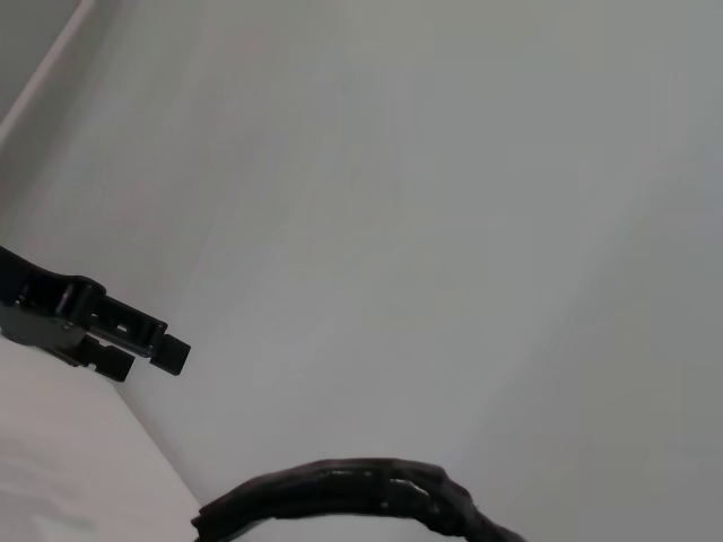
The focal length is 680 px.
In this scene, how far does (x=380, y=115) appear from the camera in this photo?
549 mm

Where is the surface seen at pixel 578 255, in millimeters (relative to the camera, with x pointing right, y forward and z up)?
(124, 406, 10)

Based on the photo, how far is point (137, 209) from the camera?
729 mm

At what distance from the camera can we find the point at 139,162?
75.8 cm

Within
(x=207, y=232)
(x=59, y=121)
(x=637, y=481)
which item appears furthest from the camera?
(x=59, y=121)

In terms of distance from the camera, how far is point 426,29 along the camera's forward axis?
0.548m

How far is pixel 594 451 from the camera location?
36.4cm

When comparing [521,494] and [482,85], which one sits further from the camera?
[482,85]

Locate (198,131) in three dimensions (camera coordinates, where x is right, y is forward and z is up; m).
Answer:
(-0.175, 0.705, 0.145)

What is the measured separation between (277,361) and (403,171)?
17.6cm

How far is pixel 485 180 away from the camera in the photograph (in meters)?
0.465

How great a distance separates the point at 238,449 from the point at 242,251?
0.172 metres

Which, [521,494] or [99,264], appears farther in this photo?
[99,264]

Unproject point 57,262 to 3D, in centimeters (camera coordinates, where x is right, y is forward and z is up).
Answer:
(-36.1, 79.9, 1.2)

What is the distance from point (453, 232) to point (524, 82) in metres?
0.114

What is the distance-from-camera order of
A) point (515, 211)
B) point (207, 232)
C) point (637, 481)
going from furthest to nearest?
1. point (207, 232)
2. point (515, 211)
3. point (637, 481)

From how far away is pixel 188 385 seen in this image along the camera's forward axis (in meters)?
0.582

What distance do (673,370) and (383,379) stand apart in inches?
7.21

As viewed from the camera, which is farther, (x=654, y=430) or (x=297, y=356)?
(x=297, y=356)

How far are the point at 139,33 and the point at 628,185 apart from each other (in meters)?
0.682

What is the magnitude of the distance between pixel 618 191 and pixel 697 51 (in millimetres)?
93

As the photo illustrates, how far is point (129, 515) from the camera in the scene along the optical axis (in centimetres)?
45.7

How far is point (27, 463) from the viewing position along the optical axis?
1.465 ft
